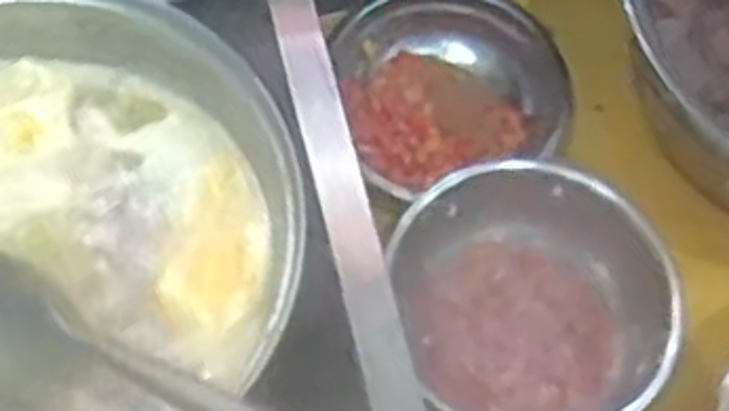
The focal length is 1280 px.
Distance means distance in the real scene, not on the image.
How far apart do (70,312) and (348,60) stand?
348mm

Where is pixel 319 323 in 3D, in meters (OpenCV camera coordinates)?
(-0.023, 0.060, 0.653)

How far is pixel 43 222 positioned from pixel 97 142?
5.2cm

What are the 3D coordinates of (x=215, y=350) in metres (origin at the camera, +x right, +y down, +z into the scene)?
(-0.069, 0.067, 0.591)

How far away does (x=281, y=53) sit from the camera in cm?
72.1

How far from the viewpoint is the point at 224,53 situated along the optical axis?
2.041ft

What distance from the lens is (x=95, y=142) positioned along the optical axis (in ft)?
2.133

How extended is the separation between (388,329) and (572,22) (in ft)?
1.018

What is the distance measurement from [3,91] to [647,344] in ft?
1.298

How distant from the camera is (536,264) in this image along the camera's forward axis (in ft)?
2.690

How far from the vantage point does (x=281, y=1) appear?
0.734 m

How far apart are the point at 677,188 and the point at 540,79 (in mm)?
118

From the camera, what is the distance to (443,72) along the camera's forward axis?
0.862m

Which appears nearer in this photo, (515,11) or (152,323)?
(152,323)

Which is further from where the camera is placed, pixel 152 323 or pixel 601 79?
pixel 601 79

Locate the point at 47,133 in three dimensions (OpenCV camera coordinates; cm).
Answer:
(-16.3, -3.7, 65.0)

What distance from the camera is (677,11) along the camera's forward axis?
80.8 cm

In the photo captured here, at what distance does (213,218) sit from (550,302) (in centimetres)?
27.1

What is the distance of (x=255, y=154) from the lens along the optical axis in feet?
2.081

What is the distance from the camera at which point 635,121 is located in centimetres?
86.8
